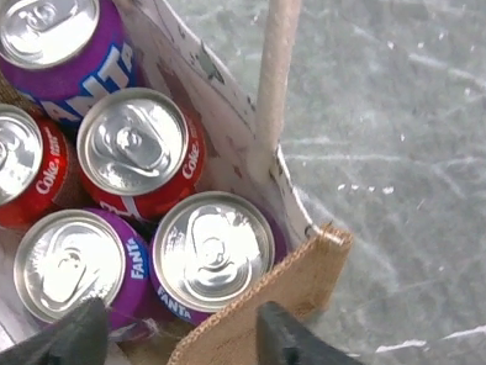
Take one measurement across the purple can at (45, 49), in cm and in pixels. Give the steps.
Actual size ≈ 6.2 cm
Edge pixels: (5, 78), (112, 3)
Size in pixels = √((112 - 5)² + (78 - 3)²) = 131 px
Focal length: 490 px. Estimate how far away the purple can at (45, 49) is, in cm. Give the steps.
Depth = focal length × actual size / size in pixels = 490 × 6.2 / 131 = 23.2 cm
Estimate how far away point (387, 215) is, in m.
0.32
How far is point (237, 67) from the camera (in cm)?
35.8
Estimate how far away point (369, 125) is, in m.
0.33
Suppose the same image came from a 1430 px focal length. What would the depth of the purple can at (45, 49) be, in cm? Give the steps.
Depth = focal length × actual size / size in pixels = 1430 × 6.2 / 131 = 67.7 cm
